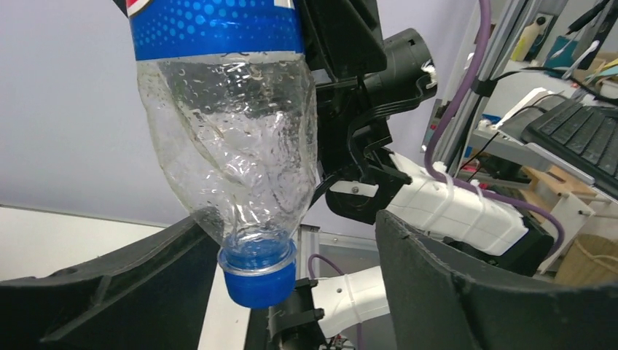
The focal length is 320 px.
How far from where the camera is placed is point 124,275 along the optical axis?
73 millimetres

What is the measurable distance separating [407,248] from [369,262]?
0.63 m

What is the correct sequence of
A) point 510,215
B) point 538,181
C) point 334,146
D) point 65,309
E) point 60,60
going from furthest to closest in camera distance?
1. point 538,181
2. point 60,60
3. point 510,215
4. point 334,146
5. point 65,309

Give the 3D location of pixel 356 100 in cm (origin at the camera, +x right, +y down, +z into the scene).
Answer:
(3.7, -5.8, 23.4)

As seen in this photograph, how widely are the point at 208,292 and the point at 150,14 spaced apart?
0.10 meters

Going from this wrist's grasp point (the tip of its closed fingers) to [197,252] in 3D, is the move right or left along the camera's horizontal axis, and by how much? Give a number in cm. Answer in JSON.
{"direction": "left", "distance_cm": 3.6}

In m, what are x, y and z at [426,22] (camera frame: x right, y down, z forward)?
(0.213, -0.280, 0.559)

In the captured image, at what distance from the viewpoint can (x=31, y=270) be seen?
54.1cm

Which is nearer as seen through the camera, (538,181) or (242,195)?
(242,195)

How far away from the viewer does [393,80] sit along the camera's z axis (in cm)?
22.7

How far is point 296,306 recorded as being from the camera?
406mm

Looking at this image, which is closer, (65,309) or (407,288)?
(65,309)

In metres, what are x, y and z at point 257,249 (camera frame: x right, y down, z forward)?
(-0.017, 0.024, 0.110)

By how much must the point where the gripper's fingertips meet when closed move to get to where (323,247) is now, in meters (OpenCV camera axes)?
(0.041, 0.136, 0.556)

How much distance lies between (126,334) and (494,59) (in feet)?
1.95

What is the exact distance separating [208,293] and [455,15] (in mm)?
625

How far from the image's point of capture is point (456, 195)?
12.45 inches

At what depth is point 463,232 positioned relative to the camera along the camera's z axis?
33.7 centimetres

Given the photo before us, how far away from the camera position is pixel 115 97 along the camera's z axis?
1.892 feet

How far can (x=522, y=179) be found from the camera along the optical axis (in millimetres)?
1198

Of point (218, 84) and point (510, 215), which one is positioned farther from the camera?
point (510, 215)

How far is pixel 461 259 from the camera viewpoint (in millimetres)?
87

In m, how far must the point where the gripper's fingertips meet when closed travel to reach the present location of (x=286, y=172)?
0.05

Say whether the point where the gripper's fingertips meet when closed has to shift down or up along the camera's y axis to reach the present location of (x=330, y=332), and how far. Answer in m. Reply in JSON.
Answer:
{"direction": "down", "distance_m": 0.181}

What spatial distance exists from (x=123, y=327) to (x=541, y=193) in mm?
2777

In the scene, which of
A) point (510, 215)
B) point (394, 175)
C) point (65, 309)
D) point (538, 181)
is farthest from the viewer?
point (538, 181)

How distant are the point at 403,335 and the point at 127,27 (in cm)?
60.4
